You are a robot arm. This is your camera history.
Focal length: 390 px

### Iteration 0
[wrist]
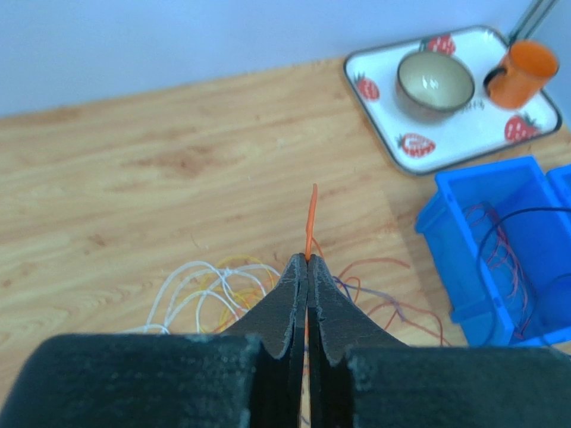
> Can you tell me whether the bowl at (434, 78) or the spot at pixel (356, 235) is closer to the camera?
the spot at pixel (356, 235)

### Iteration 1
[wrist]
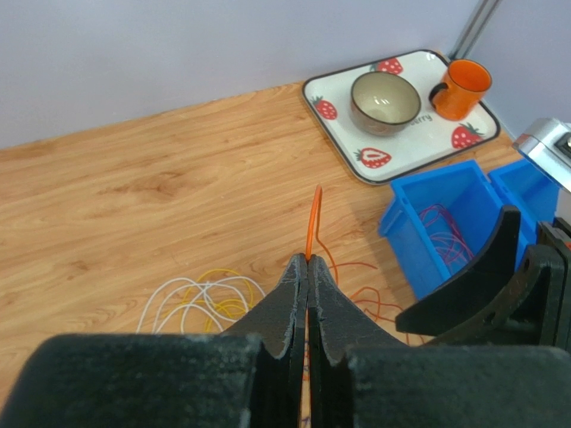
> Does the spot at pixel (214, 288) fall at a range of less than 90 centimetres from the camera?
yes
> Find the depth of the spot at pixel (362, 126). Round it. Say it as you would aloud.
seventy centimetres
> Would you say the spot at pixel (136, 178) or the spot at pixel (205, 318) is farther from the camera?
the spot at pixel (136, 178)

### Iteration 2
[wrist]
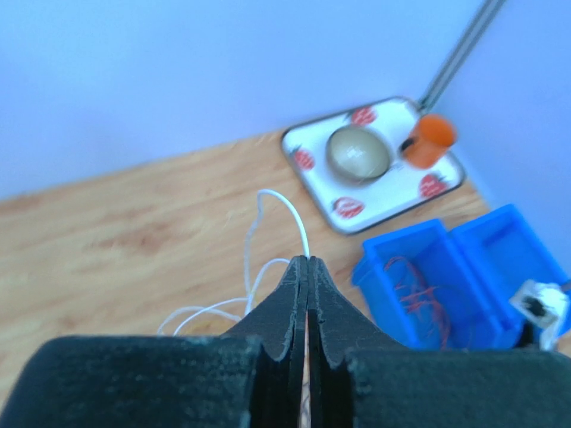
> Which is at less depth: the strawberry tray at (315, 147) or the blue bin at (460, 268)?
the blue bin

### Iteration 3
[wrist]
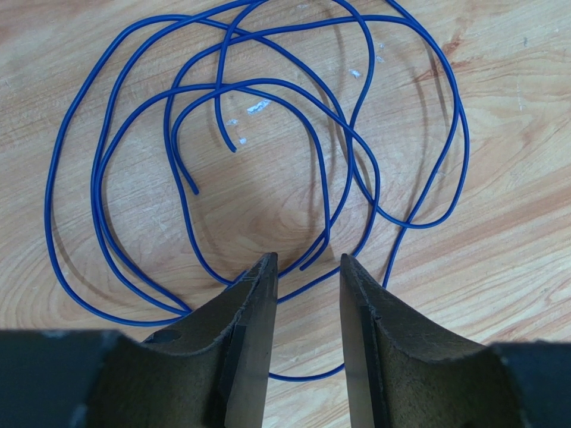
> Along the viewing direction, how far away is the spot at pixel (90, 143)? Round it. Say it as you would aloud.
fourteen centimetres
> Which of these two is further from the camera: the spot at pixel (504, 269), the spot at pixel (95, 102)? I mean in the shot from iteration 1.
the spot at pixel (95, 102)
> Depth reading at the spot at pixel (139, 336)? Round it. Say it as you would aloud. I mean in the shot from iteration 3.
sixteen centimetres
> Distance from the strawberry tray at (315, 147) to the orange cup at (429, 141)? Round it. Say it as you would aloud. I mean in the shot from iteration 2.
twenty-four centimetres
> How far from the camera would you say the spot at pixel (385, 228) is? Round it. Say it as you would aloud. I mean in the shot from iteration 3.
sixteen centimetres
